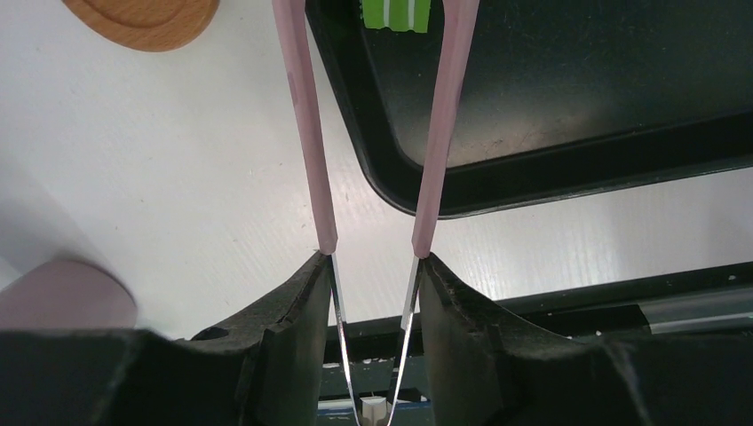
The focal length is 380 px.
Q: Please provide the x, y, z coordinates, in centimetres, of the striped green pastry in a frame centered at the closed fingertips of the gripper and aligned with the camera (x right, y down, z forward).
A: 1.4, -10.1, 1.4
